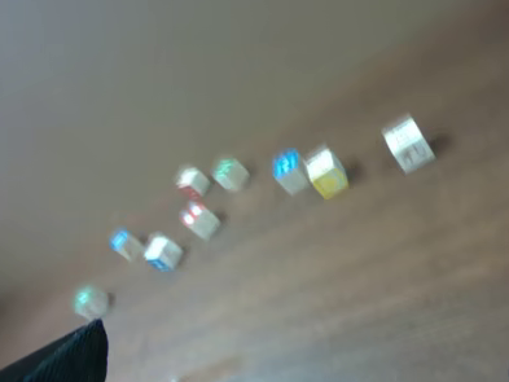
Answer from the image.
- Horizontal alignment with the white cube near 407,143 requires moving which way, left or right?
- Right.
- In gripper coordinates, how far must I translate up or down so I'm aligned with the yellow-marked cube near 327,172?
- 84 millimeters down.
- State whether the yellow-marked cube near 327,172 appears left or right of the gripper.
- Right.
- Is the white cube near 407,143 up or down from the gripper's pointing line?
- Down.
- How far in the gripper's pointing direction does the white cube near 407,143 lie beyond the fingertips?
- 284 millimeters.
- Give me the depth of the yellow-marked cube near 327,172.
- 418 millimeters.
